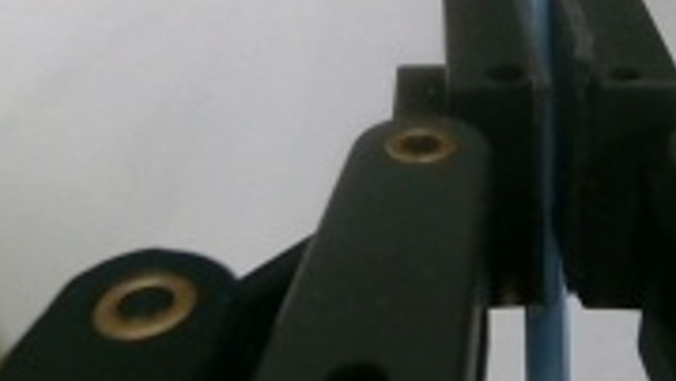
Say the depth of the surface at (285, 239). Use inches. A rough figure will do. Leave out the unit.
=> 13
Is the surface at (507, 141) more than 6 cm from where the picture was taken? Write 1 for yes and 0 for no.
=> 1
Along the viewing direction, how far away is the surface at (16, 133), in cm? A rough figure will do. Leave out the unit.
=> 37
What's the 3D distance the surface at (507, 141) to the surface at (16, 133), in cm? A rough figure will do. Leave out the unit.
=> 32
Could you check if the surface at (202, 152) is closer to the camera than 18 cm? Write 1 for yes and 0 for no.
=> 0
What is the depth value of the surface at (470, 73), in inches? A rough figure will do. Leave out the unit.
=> 4
